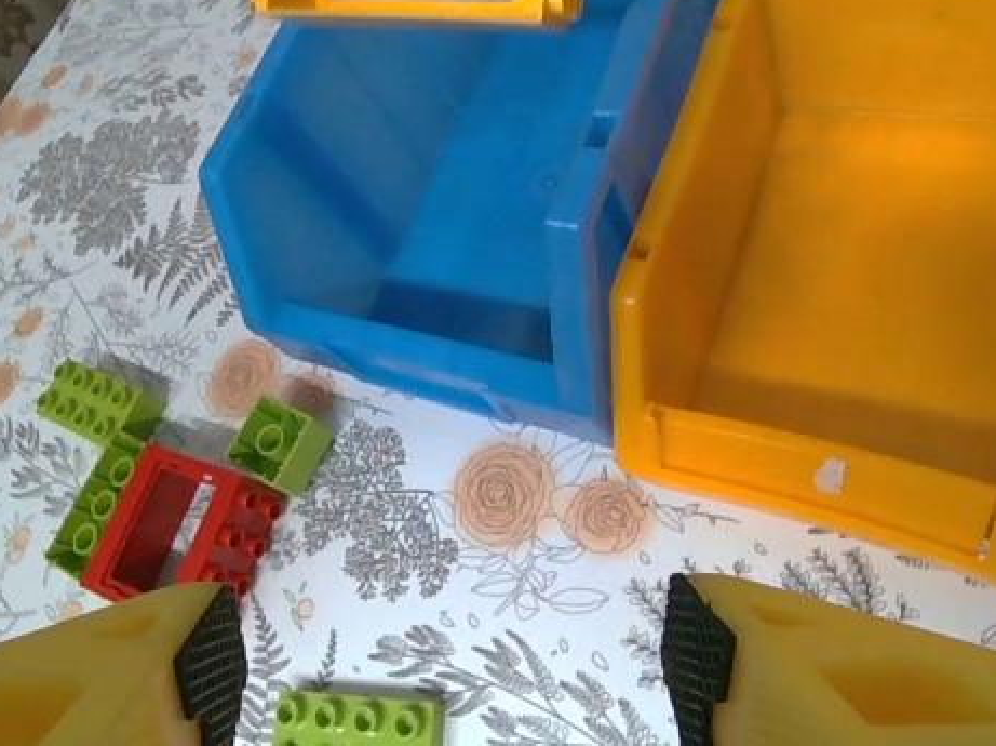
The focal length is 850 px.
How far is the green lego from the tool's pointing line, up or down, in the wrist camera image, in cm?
19.1 centimeters down
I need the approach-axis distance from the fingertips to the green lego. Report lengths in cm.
roughly 12.7 centimeters
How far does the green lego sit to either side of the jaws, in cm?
3.0 centimeters to the left
